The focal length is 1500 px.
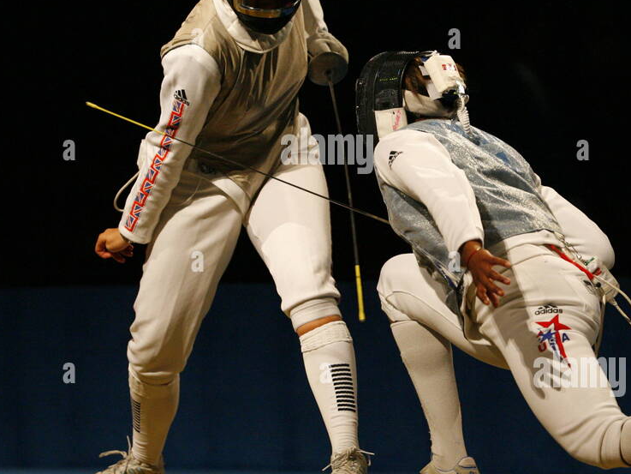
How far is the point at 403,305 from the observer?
149 inches

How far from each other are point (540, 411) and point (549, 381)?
74 millimetres

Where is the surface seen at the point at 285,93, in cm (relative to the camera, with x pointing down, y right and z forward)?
(-40, -8, 416)

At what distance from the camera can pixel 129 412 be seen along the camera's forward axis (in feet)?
17.2

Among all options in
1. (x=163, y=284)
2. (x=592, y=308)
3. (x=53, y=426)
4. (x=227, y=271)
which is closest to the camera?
(x=592, y=308)

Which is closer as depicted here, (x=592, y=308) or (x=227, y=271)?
(x=592, y=308)

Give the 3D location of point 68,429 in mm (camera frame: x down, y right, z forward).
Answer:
(675, -868, 5300)

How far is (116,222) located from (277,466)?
1.61m

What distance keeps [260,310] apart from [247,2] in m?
1.61

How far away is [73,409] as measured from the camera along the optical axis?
17.4 ft

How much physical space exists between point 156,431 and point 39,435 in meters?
1.21

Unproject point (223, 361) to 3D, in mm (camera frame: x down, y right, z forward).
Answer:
(435, -321, 5268)

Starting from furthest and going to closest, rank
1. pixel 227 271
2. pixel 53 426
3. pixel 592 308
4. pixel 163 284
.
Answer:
pixel 227 271, pixel 53 426, pixel 163 284, pixel 592 308

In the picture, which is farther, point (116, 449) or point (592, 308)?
point (116, 449)

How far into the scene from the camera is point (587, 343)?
3301 mm

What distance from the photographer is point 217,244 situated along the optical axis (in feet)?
13.6

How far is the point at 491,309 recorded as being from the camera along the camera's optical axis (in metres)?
3.38

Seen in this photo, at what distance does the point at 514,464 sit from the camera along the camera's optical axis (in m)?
5.08

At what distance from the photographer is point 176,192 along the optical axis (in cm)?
415

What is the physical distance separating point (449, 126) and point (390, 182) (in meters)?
0.21

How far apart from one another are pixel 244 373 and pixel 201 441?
0.28m

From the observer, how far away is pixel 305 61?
4.19 meters

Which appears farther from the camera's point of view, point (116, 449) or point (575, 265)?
point (116, 449)
